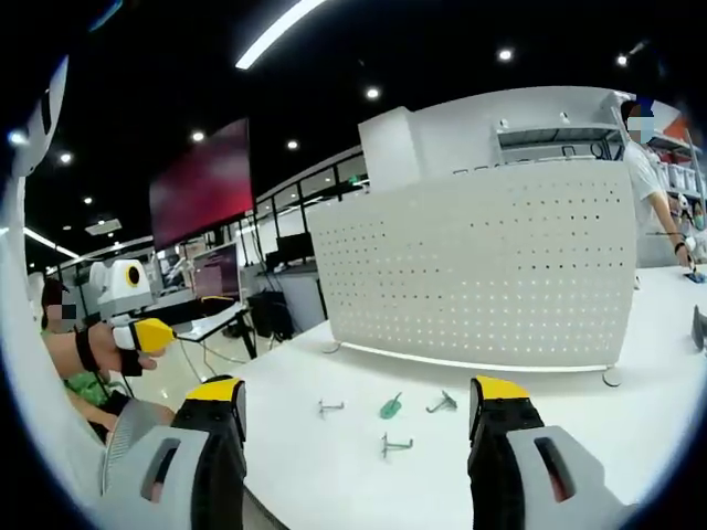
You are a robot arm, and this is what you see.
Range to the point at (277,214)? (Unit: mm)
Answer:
5201 mm
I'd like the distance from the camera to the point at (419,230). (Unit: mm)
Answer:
416 mm
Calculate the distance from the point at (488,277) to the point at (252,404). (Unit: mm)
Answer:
520 mm
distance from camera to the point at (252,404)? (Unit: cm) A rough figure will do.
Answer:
40 cm
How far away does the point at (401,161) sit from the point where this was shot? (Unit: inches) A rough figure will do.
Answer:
100 in
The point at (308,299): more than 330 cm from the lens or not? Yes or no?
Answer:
no
